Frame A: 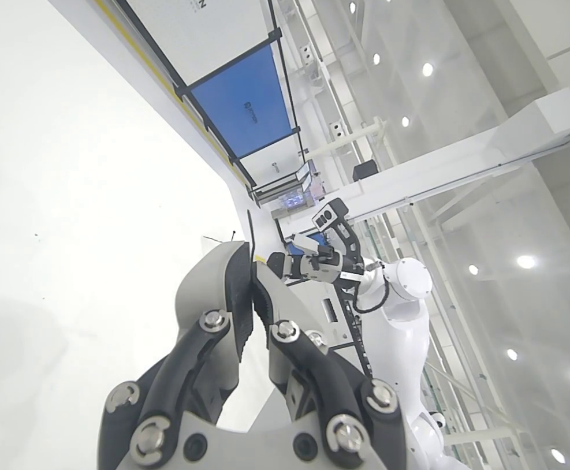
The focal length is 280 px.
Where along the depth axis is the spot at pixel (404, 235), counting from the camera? 585 cm
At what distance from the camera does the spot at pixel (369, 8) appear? 493 cm
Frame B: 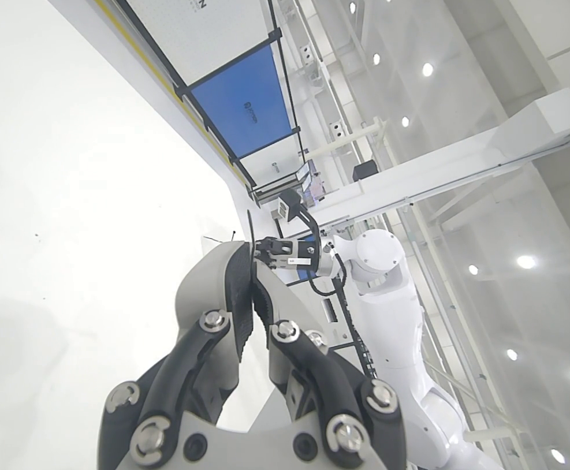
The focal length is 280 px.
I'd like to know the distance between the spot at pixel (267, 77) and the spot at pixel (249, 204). 154 cm
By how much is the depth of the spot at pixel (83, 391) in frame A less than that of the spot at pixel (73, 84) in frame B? 12 cm
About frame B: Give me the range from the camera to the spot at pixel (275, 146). 340 cm
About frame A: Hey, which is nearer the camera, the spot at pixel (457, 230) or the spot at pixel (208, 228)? the spot at pixel (208, 228)
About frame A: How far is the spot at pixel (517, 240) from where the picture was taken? 398 cm
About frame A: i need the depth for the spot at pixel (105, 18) 159 cm
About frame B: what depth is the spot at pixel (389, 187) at 404 cm
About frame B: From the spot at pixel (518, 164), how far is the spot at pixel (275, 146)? 286 cm
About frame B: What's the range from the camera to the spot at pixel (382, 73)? 527 cm
